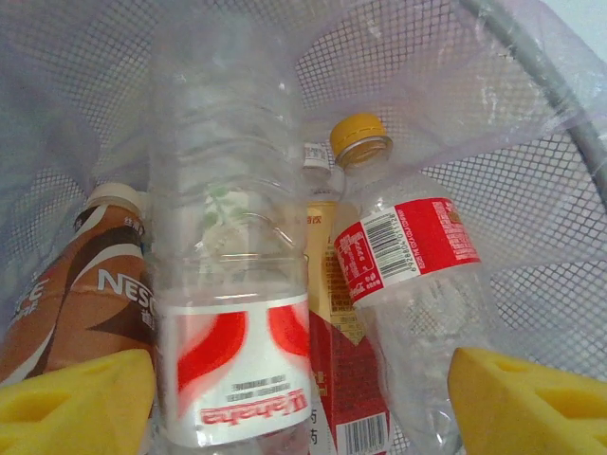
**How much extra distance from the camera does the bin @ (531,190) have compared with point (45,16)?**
44 mm

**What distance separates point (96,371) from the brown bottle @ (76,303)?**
82 mm

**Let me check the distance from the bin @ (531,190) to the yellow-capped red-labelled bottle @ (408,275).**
63 mm

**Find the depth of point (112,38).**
133 mm

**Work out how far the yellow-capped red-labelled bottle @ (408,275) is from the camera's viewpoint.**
152 mm

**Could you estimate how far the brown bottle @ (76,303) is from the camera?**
147 mm

